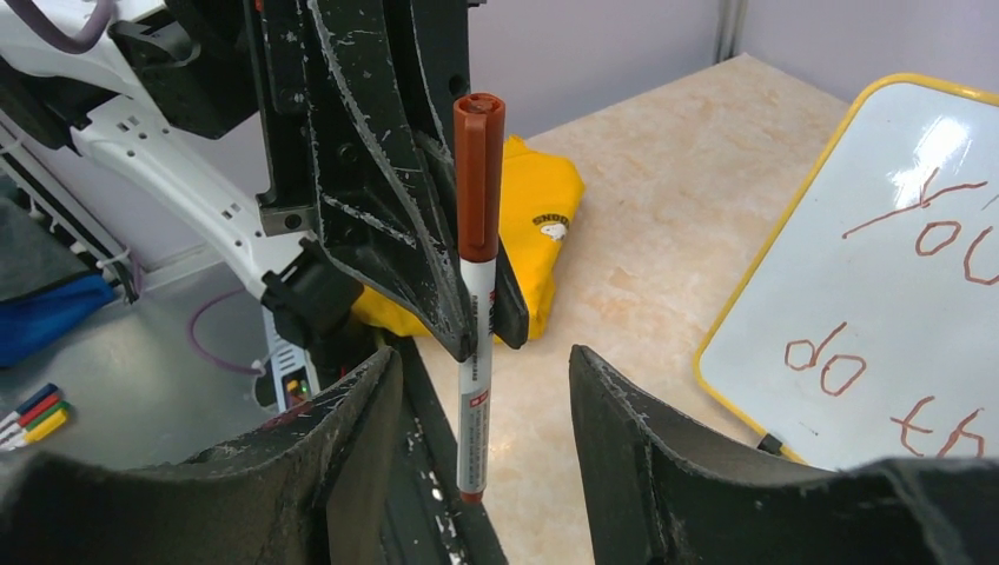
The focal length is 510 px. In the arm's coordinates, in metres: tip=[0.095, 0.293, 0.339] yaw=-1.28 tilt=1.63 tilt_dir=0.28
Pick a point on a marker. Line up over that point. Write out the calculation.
Marker: pixel (480, 108)
Where the gripper would land: (486, 356)
Error right in the picture ≈ 0.009 m
Error up in the picture ≈ 0.020 m
Picture right, in the arm's axes = (cos(yaw), sin(yaw)) = (cos(-1.28), sin(-1.28)) = (0.287, -0.958)
Picture up, in the arm's axes = (-sin(yaw), cos(yaw)) = (0.958, 0.287)
Move = error right * picture right + error up * picture up = 0.009 * (0.287, -0.958) + 0.020 * (0.958, 0.287) = (0.022, -0.003) m
New position = tip + move = (0.095, 0.293) + (0.022, -0.003) = (0.117, 0.290) m
Length of the move = sqrt(0.022^2 + (-0.003)^2) = 0.022 m
Lined up to begin with (within 0.02 m)? 0.022 >= 0.02, so no
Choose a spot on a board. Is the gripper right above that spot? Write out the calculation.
Board: pixel (847, 359)
Where the gripper would land: (486, 356)
Error right in the picture ≈ 0.233 m
Error up in the picture ≈ 0.131 m
Picture right, in the arm's axes = (cos(yaw), sin(yaw)) = (cos(-1.28), sin(-1.28)) = (0.287, -0.958)
Picture up, in the arm's axes = (-sin(yaw), cos(yaw)) = (0.958, 0.287)
Move = error right * picture right + error up * picture up = 0.233 * (0.287, -0.958) + 0.131 * (0.958, 0.287) = (0.192, -0.186) m
New position = tip + move = (0.095, 0.293) + (0.192, -0.186) = (0.287, 0.107) m
Length of the move = sqrt(0.192^2 + (-0.186)^2) = 0.267 m
Lined up (within 0.02 m)? 0.267 >= 0.02, so no
